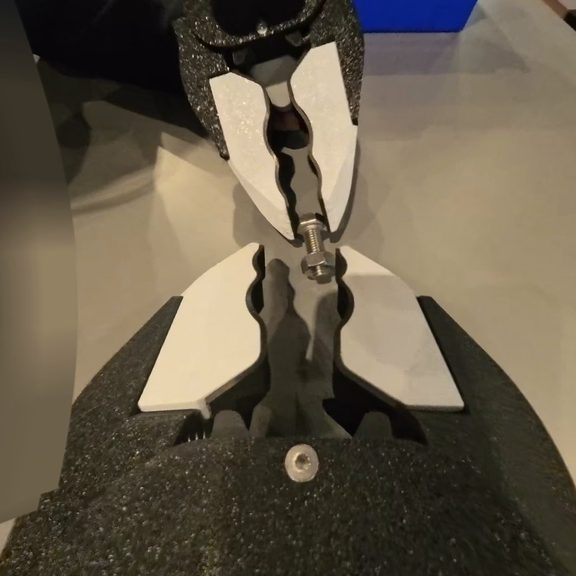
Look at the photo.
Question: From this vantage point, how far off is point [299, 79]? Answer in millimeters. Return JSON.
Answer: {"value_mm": 135}

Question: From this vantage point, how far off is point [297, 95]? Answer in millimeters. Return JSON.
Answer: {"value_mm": 137}

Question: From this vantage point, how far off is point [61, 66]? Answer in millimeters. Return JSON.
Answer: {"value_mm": 265}

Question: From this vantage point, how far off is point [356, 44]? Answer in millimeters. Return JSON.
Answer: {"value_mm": 129}

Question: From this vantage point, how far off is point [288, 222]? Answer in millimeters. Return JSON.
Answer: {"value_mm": 155}

